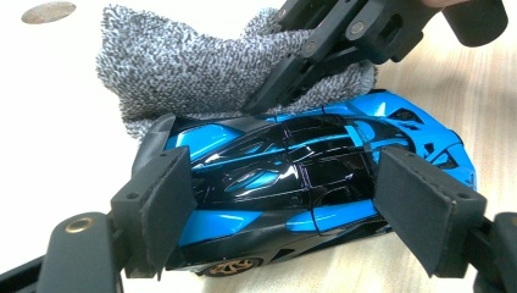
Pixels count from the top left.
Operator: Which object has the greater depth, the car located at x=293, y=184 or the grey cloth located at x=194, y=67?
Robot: grey cloth
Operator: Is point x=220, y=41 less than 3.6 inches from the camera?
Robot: No
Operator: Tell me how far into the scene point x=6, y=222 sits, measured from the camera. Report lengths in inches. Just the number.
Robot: 5.0
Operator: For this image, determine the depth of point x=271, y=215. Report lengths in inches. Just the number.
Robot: 3.4
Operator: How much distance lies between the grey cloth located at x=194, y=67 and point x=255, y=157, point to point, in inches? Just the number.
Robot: 2.1
